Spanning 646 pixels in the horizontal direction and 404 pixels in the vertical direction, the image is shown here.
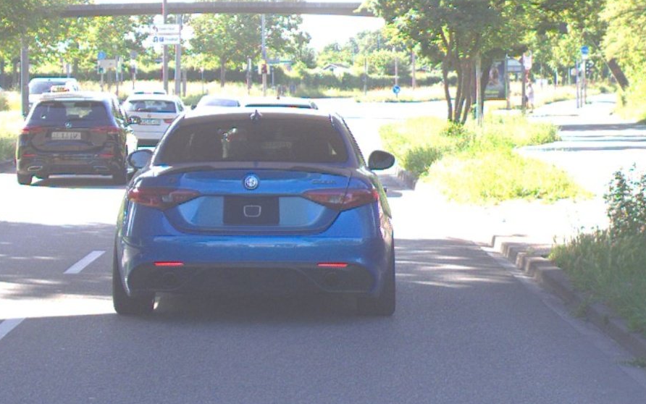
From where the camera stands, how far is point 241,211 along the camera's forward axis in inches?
607

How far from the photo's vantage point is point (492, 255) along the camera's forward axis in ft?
76.2

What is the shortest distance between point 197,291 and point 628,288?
3.25m

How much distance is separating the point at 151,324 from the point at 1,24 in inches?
1525

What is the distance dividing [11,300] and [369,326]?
311 cm

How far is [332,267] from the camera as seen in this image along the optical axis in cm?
1533

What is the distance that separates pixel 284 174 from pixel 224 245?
0.59 meters

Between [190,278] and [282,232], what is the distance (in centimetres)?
64

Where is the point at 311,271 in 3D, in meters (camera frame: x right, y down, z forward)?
(-0.07, 0.42, 15.33)

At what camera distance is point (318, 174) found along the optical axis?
1551cm

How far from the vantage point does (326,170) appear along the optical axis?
51.3 ft

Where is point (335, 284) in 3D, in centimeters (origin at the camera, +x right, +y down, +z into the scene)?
(8, 51, 1546)

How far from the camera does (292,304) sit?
15.7 meters

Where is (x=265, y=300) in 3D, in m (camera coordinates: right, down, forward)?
(-0.36, 0.61, 15.46)

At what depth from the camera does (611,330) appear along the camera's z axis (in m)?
16.2

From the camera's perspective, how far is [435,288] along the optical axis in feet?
63.3

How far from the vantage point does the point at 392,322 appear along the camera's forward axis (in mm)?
16136
